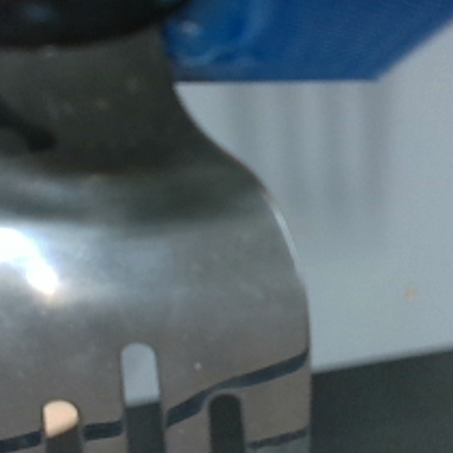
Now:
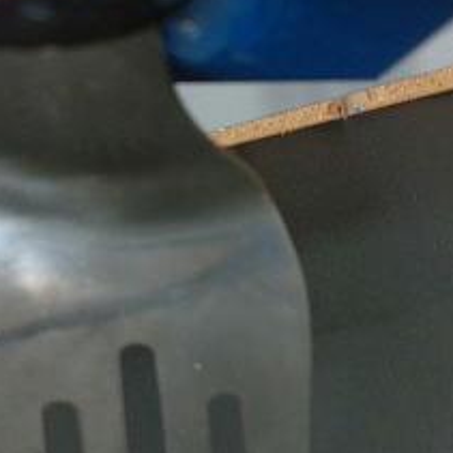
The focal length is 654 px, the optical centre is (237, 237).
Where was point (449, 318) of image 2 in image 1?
out of view
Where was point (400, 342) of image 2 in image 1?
[440, 445]
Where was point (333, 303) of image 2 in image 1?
[383, 402]
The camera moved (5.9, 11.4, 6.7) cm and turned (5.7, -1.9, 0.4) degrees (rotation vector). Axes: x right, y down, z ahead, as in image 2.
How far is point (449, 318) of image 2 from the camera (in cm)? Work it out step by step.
Match in image 1: out of view, so can't triangulate
Depth ≈ 31.5 cm
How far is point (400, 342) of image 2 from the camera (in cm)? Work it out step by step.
Match in image 1: (440, 445)
Lens distortion: small
Corrected for the turn = (440, 445) rotated by (-5.7, 1.9, -0.4) degrees = (474, 520)
Disparity in y = 520 − 342 = 178 px
Pixels from centre = 520 − 237 = 283 px
Depth = (focal length × move down − pixels from centre × move ahead) ÷ disparity = (654 × 11.4 − 283 × 6.7) ÷ 178 = (7455.6 − 1896.1) ÷ 178 = 5559.5 ÷ 178 = 31.2 cm
